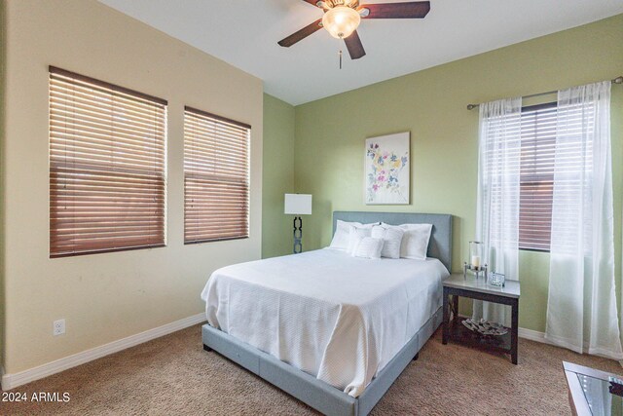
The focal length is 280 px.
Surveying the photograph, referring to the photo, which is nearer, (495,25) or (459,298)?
(495,25)

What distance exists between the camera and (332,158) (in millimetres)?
4398

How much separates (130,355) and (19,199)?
4.97 feet

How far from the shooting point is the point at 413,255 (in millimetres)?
3189

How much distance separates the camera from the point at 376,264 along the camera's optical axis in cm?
285

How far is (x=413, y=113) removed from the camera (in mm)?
3598

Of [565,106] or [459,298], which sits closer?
[565,106]

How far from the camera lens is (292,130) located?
191 inches

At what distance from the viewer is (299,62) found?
3363mm

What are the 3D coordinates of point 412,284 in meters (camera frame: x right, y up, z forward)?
(0.83, -0.63, 2.30)

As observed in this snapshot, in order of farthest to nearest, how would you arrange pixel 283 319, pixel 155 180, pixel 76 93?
pixel 155 180 → pixel 76 93 → pixel 283 319

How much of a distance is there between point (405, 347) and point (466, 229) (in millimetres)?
1724

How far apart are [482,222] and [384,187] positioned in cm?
125

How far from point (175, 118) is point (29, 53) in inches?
43.8

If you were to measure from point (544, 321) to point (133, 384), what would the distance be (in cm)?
365

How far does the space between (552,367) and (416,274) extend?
1.28 meters

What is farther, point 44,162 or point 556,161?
point 556,161

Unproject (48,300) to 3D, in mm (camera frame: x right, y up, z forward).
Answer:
(-2027, -712, 2162)

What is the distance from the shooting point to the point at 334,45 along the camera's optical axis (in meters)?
2.97

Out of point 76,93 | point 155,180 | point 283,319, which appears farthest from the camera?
point 155,180

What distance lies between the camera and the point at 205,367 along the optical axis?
2266 mm

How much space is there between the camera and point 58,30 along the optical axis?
2186 millimetres

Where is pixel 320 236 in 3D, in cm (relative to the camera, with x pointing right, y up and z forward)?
(15, -46, 453)
